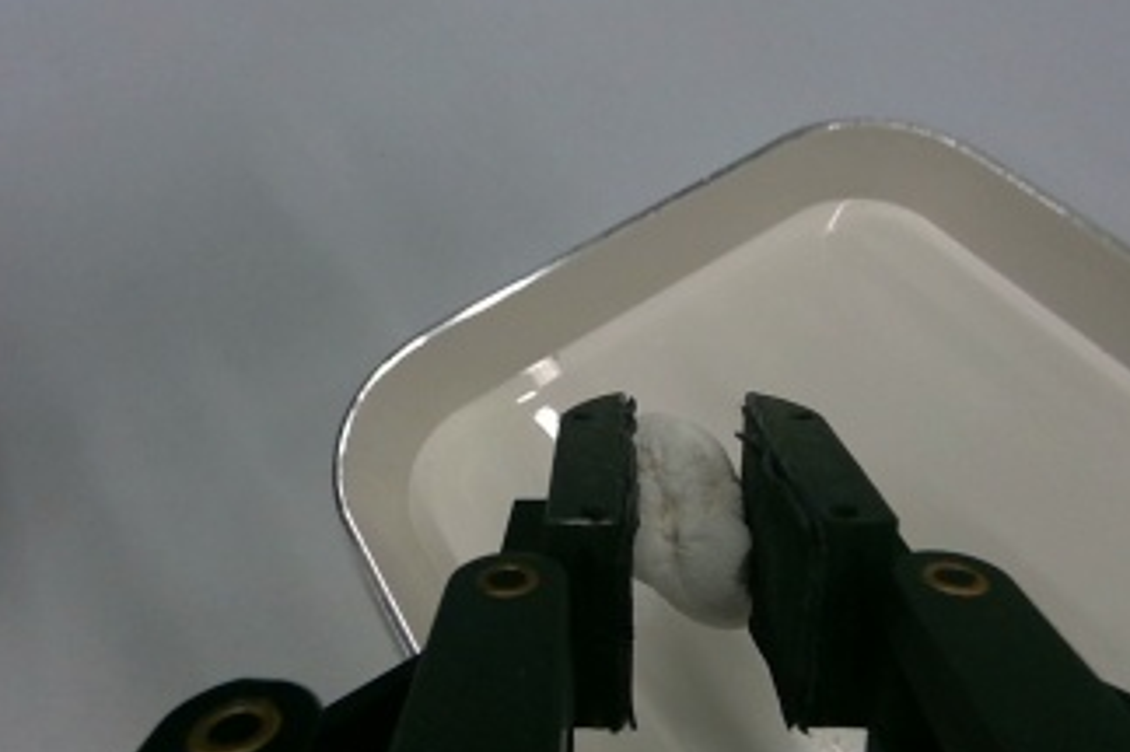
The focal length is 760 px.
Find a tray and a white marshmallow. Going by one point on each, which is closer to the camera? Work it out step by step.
Tray: at (1100, 442), depth ≈ 14.2 cm
White marshmallow: at (690, 543), depth ≈ 9.0 cm
Compare the depths: 9.0 < 14.2
Answer: white marshmallow
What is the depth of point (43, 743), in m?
0.13
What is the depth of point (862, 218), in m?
0.18
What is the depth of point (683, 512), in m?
0.09
